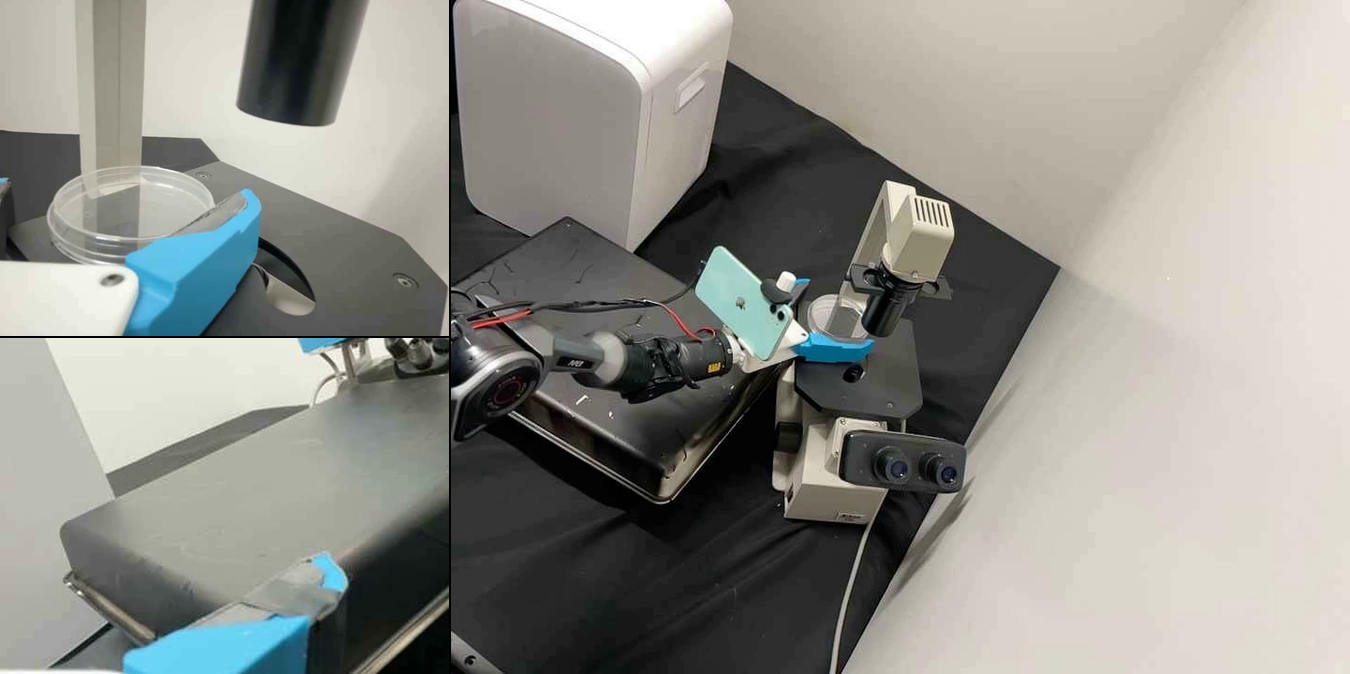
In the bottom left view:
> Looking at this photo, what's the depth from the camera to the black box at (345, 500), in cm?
Estimated at 27.5 centimetres.
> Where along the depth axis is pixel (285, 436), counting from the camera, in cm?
Close to 46.4 centimetres.
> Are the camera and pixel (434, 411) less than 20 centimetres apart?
no
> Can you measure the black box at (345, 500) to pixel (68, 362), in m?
Estimated: 1.210 metres.
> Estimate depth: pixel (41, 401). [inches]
The depth is 18.0 inches.
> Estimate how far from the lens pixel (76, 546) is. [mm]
Approximately 392 millimetres.
